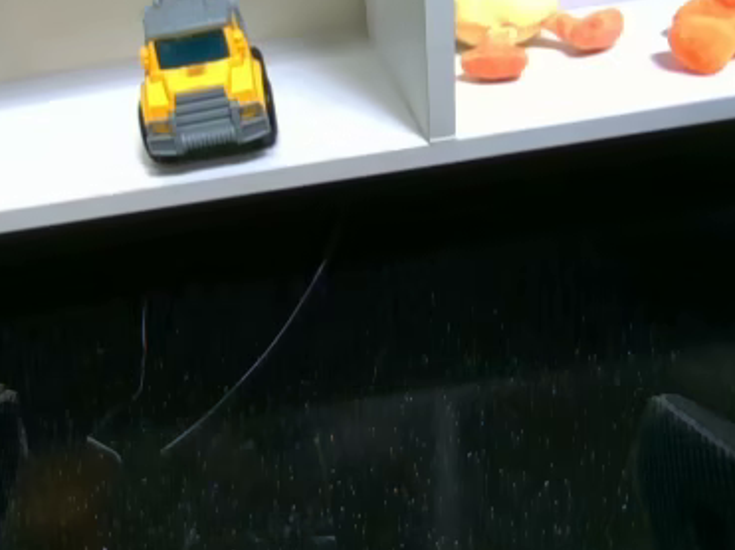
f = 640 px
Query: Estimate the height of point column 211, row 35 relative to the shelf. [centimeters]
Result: 5.7 centimeters
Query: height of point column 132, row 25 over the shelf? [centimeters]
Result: 2.2 centimeters
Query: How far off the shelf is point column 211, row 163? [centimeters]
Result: 0.0 centimeters
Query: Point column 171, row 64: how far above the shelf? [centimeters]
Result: 4.8 centimeters
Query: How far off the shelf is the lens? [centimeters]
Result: 14.0 centimeters
